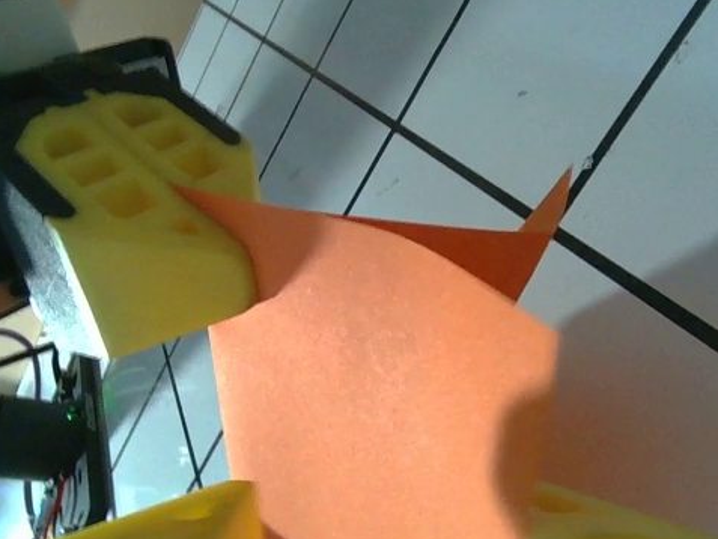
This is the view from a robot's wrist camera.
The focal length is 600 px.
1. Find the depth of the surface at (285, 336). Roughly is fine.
5 inches
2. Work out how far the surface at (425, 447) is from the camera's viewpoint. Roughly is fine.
4 inches
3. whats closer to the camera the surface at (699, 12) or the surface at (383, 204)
the surface at (699, 12)
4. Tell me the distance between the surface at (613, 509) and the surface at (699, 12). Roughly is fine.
5 inches
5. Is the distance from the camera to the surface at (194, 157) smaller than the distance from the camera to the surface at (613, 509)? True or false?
false
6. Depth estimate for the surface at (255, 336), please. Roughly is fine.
5 inches
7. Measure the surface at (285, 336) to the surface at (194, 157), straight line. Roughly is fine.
2 inches
